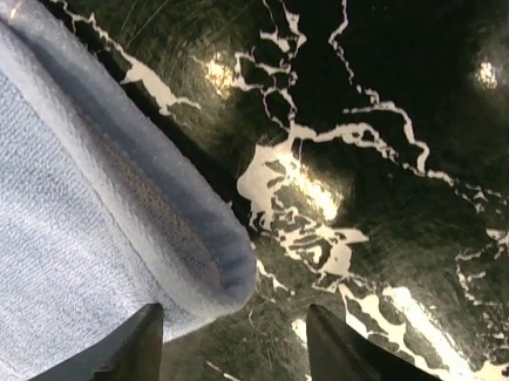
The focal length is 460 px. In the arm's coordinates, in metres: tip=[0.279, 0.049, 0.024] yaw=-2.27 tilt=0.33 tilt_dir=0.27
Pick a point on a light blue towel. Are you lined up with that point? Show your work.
Light blue towel: at (29, 211)
Going straight down, the gripper lands at: (247, 280)
Error right in the picture ≈ -0.071 m
Error up in the picture ≈ 0.027 m
Picture right, in the arm's axes = (cos(yaw), sin(yaw)) = (cos(-2.27), sin(-2.27)) = (-0.644, -0.765)
Picture up, in the arm's axes = (-sin(yaw), cos(yaw)) = (0.765, -0.644)
Move = error right · picture right + error up · picture up = -0.071 · (-0.644, -0.765) + 0.027 · (0.765, -0.644) = (0.066, 0.037) m
New position = tip + move = (0.279, 0.049) + (0.066, 0.037) = (0.345, 0.086) m
Length of the move = √(0.066² + 0.037²) = 0.076 m
Lined up (within 0.02 m)? 0.076 ≥ 0.02, so no
